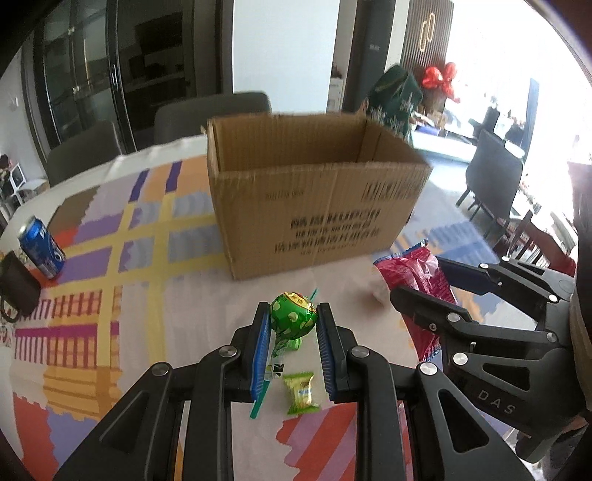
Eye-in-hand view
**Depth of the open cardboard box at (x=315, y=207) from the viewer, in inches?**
8.1 inches

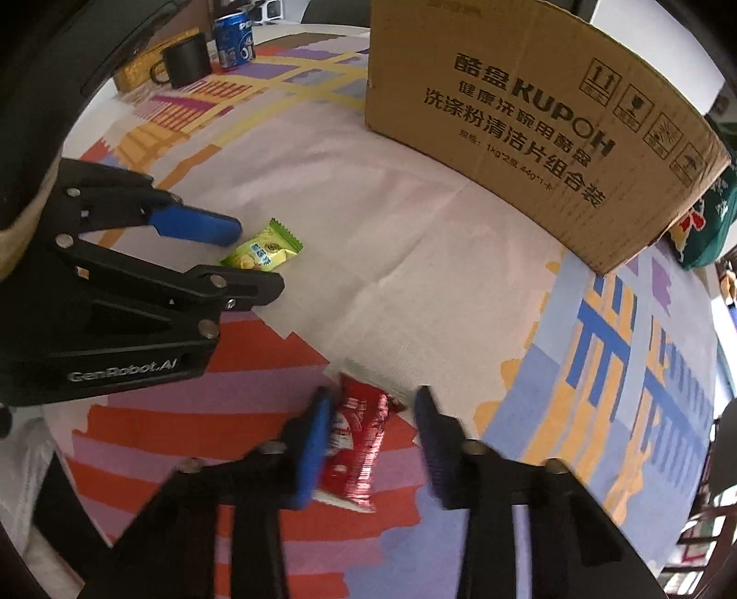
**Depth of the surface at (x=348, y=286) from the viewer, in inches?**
5.8 inches

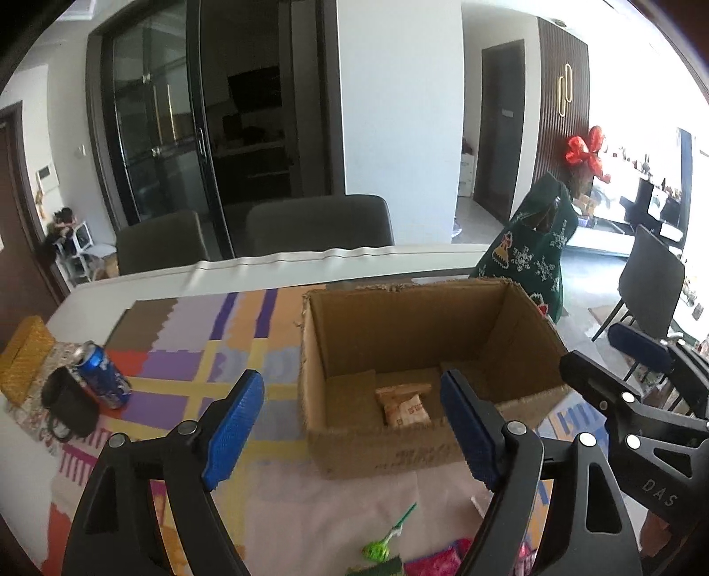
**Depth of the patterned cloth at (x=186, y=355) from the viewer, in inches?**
15.5 inches

